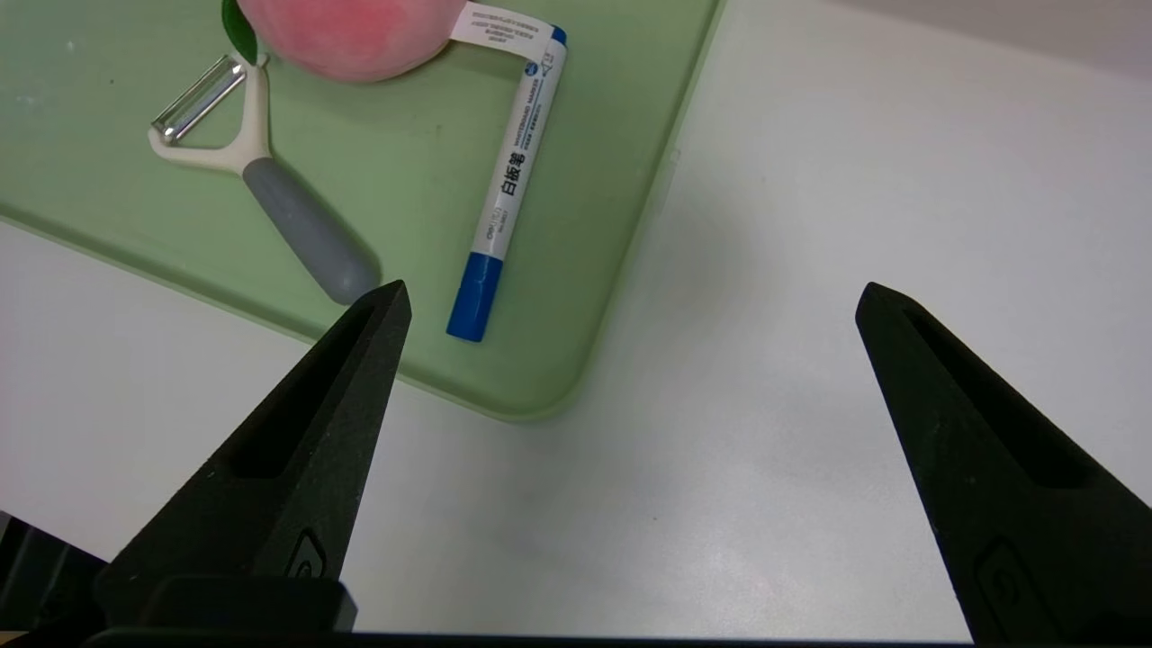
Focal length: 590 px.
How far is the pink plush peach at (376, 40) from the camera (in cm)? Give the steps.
Physical size: about 7.3 cm
Opposite edges: (263, 40), (446, 40)
Apparent size = 446 - 263 = 183 px
Distance from the camera = focal length * physical size / apparent size = 590 * 7.3 / 183 = 23.5 cm
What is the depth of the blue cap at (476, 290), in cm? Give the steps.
Physical size: about 3.8 cm
Opposite edges: (462, 339), (487, 256)
Apparent size = sqrt((487 - 462)^2 + (339 - 256)^2) = 87 px
Distance from the camera = focal length * physical size / apparent size = 590 * 3.8 / 87 = 25.8 cm
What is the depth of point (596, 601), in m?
0.256
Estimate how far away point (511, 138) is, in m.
0.257
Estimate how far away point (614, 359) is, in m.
0.262
